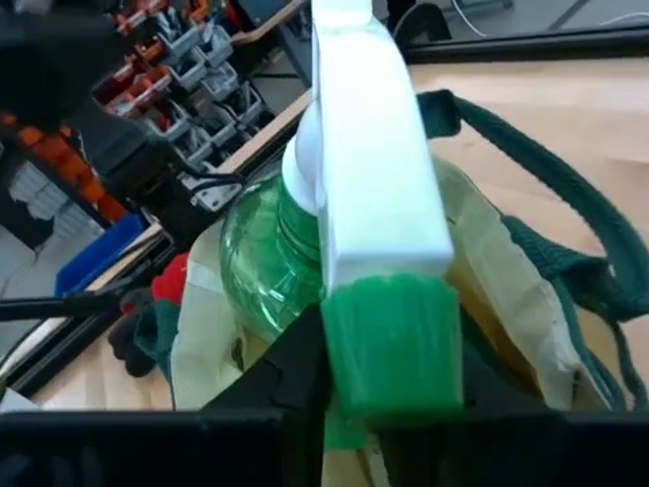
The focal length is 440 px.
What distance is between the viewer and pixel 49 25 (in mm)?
147

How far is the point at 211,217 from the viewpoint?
22.00 inches

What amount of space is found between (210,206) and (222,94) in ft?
5.33

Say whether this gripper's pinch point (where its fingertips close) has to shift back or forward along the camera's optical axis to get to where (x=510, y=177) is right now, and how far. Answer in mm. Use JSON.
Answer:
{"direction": "forward", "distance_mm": 238}

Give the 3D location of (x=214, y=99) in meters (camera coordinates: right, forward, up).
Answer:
(-0.516, 2.019, 0.670)

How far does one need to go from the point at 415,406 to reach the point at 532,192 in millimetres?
303

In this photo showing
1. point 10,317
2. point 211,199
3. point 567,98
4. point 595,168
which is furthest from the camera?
point 211,199

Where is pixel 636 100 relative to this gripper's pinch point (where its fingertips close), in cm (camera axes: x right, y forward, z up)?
(22.6, 22.7, 12.5)

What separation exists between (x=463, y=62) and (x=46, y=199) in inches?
100.04

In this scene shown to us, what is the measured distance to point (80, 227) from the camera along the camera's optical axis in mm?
2525

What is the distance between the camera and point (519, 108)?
407mm

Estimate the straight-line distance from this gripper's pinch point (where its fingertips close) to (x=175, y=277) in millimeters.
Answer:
326

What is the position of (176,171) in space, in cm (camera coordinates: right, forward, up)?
(-17.9, 52.0, 8.7)

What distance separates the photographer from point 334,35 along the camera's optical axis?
0.10 metres

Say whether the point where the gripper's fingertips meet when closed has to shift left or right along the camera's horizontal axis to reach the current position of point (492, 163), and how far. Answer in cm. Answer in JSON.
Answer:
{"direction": "right", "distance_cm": 13.5}

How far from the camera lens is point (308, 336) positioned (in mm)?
84

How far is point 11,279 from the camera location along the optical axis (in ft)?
11.56

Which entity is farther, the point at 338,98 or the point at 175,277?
the point at 175,277

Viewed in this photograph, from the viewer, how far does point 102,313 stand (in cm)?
51.5

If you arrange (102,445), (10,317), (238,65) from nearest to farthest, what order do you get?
1. (102,445)
2. (10,317)
3. (238,65)

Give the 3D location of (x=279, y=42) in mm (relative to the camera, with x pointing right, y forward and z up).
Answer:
(-225, 2138, 981)

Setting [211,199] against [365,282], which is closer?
[365,282]

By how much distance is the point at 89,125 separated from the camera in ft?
1.49

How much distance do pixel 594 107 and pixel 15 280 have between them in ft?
13.69

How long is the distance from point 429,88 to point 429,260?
1.675ft

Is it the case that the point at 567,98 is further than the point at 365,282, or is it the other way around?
the point at 567,98

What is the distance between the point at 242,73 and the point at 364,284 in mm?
2219
